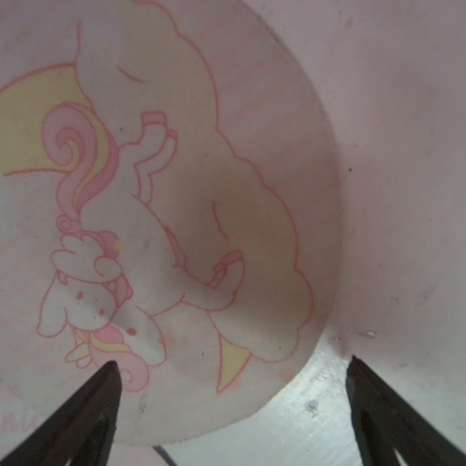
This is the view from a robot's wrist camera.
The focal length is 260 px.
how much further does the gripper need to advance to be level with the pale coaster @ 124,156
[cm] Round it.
It's 4 centimetres.

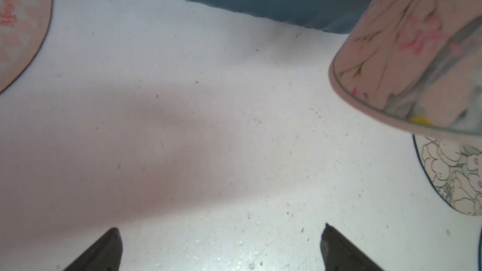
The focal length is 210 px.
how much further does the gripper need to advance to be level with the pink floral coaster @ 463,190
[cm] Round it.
It's 13 centimetres.

